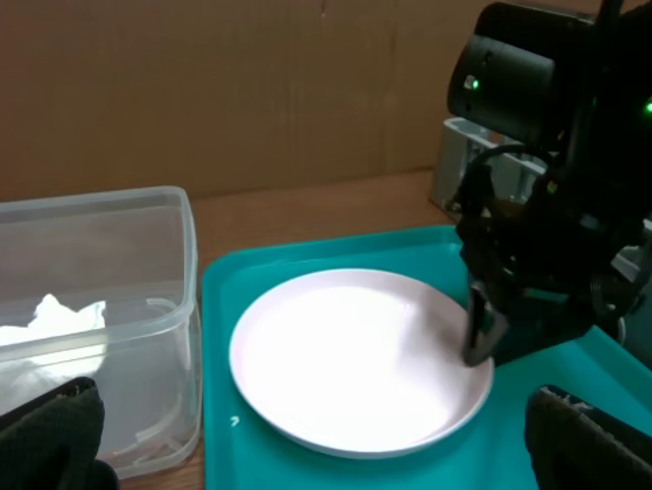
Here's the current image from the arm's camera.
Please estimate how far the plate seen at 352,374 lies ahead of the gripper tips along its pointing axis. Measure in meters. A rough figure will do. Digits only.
0.17
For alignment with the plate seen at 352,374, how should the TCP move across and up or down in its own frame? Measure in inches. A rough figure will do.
1 right and 6 down
